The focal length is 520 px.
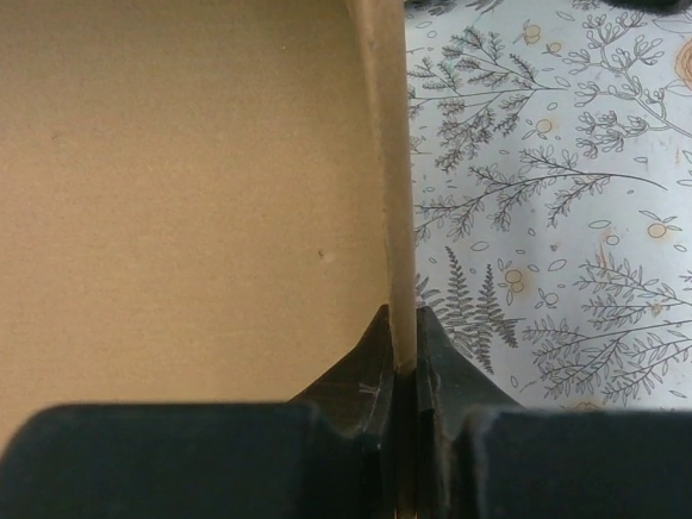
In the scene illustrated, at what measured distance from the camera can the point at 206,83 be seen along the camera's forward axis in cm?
14.6

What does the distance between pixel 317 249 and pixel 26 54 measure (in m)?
0.10

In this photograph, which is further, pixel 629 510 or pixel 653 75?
pixel 653 75

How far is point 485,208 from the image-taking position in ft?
0.98

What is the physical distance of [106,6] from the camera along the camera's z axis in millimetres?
143

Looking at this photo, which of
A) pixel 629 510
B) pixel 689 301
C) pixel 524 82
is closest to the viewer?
pixel 629 510

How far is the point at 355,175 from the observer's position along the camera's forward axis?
14.8 centimetres

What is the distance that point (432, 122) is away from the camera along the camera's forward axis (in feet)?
1.08

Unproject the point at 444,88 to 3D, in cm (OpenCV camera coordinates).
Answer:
(6.5, -11.3, 33.3)

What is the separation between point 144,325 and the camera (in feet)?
0.58

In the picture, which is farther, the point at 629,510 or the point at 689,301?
the point at 689,301

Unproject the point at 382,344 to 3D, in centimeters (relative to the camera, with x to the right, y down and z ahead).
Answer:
(0.8, 1.8, 11.2)

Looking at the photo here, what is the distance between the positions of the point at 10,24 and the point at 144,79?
0.04m

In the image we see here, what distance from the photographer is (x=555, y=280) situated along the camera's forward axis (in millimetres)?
268

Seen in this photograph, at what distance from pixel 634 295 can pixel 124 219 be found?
9.13 inches

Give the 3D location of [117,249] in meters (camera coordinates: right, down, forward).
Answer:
(-0.070, -0.003, 0.168)

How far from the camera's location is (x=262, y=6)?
0.450ft

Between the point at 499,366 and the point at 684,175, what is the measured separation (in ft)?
0.46

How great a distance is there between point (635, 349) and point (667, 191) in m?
0.09

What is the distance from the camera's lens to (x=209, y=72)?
14.5 cm

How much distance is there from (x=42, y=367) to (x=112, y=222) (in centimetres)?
6.6

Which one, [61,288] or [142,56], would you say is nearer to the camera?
[142,56]

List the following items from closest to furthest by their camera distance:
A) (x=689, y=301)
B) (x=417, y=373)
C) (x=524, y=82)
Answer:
(x=417, y=373) → (x=689, y=301) → (x=524, y=82)
